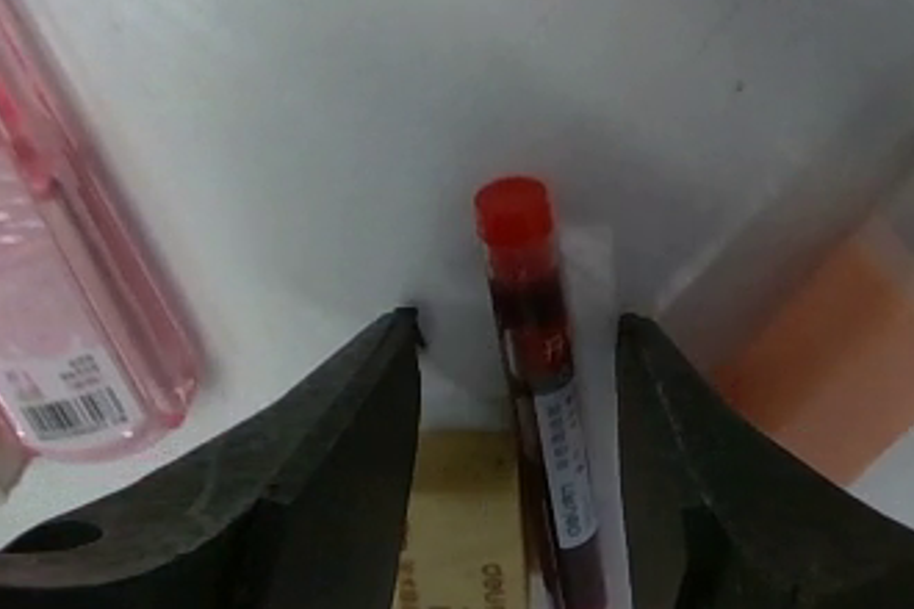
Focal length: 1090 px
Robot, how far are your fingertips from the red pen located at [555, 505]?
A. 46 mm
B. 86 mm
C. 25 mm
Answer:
C.
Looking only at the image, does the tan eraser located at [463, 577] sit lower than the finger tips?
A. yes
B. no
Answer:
A.
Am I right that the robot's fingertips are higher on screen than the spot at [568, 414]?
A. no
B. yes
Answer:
B.
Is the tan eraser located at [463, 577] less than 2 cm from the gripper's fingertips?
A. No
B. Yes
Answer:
A.
